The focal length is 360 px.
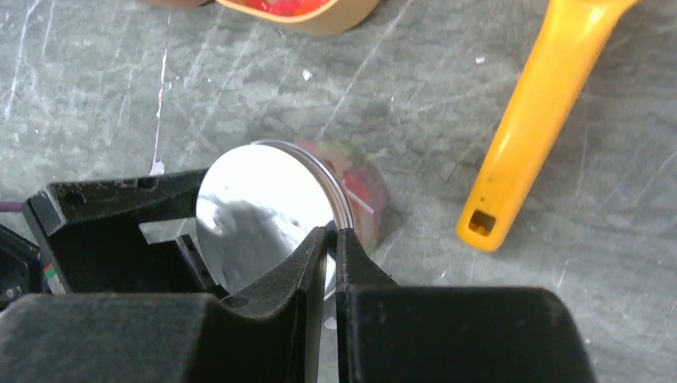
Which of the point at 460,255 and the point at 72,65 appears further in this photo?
the point at 72,65

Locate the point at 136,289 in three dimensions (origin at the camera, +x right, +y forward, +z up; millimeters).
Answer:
(-99, 178, -48)

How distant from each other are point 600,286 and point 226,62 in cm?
25.1

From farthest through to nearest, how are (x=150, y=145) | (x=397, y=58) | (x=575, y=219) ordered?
1. (x=150, y=145)
2. (x=397, y=58)
3. (x=575, y=219)

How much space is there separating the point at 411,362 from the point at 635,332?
0.665ft

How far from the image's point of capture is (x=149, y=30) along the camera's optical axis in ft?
0.856

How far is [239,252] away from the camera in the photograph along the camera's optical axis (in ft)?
0.574

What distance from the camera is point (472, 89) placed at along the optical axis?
0.181 m

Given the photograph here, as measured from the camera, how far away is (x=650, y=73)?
5.95 inches

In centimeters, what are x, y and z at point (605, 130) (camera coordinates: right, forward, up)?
(12.3, 16.1, 2.8)

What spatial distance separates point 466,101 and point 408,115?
31mm

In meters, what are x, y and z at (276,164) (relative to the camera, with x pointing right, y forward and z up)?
(-0.027, 0.159, 0.012)

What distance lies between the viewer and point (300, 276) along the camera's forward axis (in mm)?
92

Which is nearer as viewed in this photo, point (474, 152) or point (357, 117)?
point (474, 152)

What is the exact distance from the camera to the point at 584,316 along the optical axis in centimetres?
17.7

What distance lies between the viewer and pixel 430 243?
0.664ft

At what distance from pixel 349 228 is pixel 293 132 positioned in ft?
0.336

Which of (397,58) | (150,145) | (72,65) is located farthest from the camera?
(72,65)

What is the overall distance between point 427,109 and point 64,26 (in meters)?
0.306

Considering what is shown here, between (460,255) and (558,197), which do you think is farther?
(460,255)

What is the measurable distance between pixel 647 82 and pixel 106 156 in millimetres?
362

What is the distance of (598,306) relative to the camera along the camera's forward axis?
0.173 m

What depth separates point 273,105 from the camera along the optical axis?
9.01 inches
